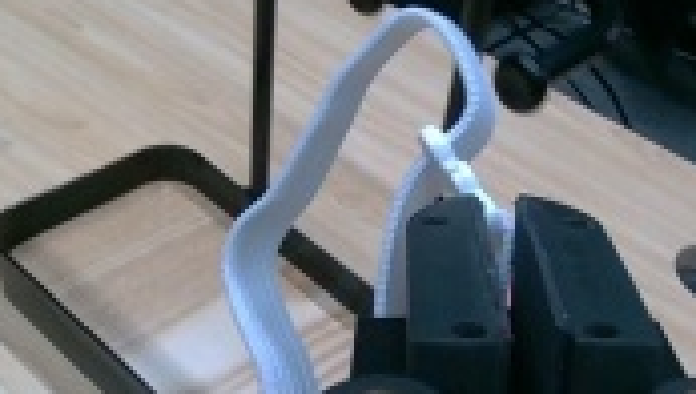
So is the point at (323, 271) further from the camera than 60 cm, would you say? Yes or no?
no

